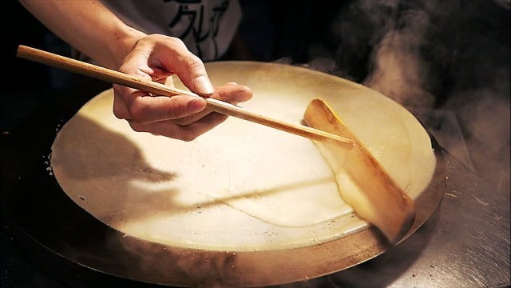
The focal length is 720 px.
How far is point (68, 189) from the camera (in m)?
0.673
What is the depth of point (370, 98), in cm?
82.5
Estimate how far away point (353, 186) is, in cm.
67.5
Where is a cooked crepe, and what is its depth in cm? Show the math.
Position in the image: (236, 165)
Endpoints: (61, 184), (431, 149)
Span in pixels = √((431 - 61)² + (184 - 149)²) = 372 px
Physical span ≈ 37.0 cm
Depth = focal length × physical span / span in pixels = 720 × 37.0 / 372 = 71.6 cm
